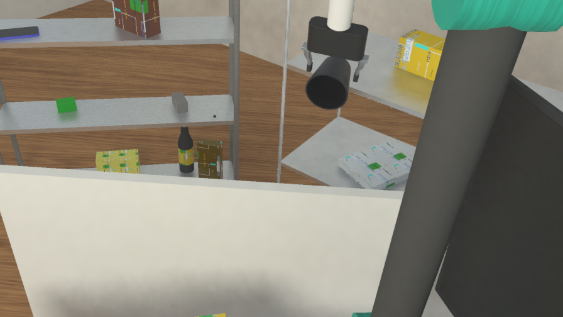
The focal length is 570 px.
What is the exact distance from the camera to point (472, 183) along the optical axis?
0.704 m

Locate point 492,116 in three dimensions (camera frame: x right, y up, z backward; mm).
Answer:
(171, 34, -458)

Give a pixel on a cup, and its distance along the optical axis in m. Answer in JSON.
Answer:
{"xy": [328, 86], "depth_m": 1.142}

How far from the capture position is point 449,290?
2.593 feet

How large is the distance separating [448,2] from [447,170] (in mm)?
150

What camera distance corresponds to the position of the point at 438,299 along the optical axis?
98.9 centimetres

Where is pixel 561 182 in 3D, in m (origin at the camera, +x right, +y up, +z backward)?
(0.278, -0.023, -0.562)

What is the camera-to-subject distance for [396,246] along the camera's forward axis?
57.7 cm

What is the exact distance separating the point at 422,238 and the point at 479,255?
0.206 metres

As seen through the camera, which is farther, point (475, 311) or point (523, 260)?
point (475, 311)

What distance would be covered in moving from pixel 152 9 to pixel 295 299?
1169 mm

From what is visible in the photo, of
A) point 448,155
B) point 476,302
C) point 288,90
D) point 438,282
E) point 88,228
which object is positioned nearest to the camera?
point 448,155

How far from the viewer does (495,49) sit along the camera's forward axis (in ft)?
1.347

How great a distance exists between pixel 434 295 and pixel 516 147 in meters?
0.445

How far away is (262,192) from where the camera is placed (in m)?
0.865

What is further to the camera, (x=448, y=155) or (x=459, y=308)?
(x=459, y=308)

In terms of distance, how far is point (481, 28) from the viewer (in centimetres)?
40.1

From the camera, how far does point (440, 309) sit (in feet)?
3.290
